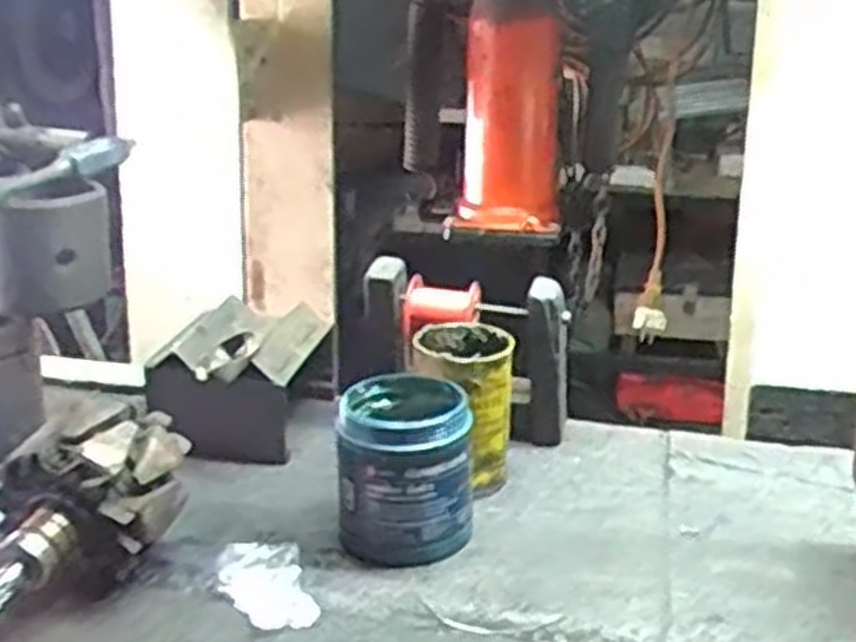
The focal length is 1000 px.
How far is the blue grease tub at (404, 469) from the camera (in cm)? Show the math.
Endpoints: (404, 372), (404, 568)
True size ≈ 13.5 cm
Size in pixels = 568 - 372 = 196 px
Distance from the camera = focal length × true size / size in pixels = 1000 × 13.5 / 196 = 68.9 cm
